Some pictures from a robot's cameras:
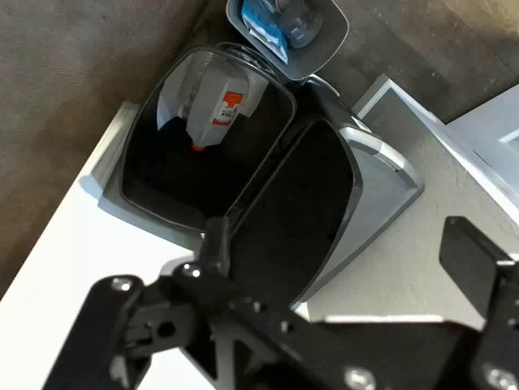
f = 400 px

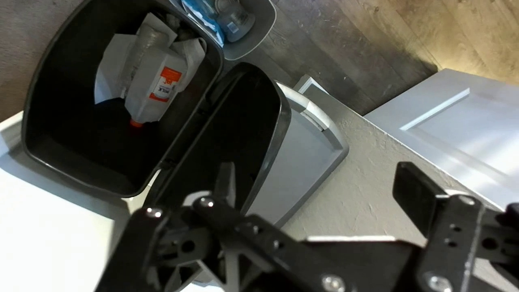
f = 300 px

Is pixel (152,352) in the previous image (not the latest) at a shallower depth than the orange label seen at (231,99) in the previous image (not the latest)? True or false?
true

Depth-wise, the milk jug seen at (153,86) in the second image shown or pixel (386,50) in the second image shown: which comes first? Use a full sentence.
From the camera's viewpoint, the closer of the milk jug seen at (153,86) in the second image shown and pixel (386,50) in the second image shown is the milk jug seen at (153,86) in the second image shown.

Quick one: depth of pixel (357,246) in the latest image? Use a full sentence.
The picture puts pixel (357,246) in the latest image at a depth of 9.4 centimeters.

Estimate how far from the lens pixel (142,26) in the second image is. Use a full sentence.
The distance between the lens and pixel (142,26) in the second image is 88.6 centimeters.

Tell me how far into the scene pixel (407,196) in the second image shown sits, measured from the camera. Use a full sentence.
The distance from the camera to pixel (407,196) in the second image shown comes out to 14.9 centimeters.

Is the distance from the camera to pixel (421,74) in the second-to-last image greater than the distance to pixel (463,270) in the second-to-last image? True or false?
true

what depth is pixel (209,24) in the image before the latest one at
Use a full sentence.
Pixel (209,24) in the image before the latest one is at a depth of 109.0 centimeters.

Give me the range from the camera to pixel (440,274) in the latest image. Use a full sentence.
Judging by eye, pixel (440,274) in the latest image is 7.2 centimeters from the camera.

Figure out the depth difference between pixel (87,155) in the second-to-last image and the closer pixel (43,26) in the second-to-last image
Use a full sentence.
Depth-wise, pixel (87,155) in the second-to-last image exceeds pixel (43,26) in the second-to-last image by 22.8 centimeters.

